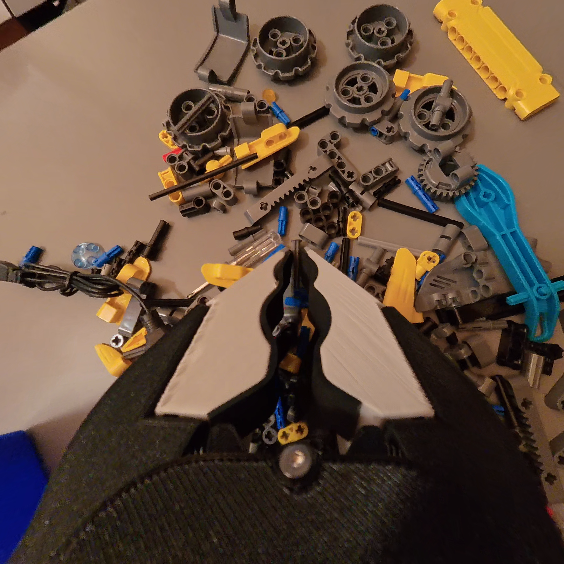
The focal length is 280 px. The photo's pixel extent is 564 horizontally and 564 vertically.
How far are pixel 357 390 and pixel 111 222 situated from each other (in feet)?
0.559

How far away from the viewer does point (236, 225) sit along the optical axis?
16.5cm

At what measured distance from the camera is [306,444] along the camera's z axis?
0.136 m

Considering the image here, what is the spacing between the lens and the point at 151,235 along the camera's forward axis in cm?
17.0

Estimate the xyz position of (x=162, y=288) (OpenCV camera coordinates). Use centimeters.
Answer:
(-6.6, 0.3, 16.4)

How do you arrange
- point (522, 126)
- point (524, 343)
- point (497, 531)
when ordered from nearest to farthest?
point (497, 531), point (524, 343), point (522, 126)

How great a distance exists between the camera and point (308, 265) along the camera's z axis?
123mm

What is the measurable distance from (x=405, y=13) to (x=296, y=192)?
0.463 feet

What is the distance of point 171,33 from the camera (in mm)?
191

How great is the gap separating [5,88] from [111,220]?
124mm

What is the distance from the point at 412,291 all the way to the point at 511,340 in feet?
0.178

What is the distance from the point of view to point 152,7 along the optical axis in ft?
0.644

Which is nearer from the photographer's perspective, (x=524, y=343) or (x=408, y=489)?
(x=408, y=489)

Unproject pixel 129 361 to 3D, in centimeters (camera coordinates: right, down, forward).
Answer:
(-8.0, 4.2, 15.6)

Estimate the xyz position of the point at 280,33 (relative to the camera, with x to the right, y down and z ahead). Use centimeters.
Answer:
(0.0, -14.8, 16.9)

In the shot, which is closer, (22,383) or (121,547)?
(121,547)

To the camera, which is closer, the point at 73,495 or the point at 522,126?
the point at 73,495

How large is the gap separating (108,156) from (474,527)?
0.227 meters

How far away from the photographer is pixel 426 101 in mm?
152

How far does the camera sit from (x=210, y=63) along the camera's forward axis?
182 millimetres

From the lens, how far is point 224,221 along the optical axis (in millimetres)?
166

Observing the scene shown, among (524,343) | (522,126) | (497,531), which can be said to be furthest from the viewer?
(522,126)

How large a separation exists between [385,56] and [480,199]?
0.100 meters
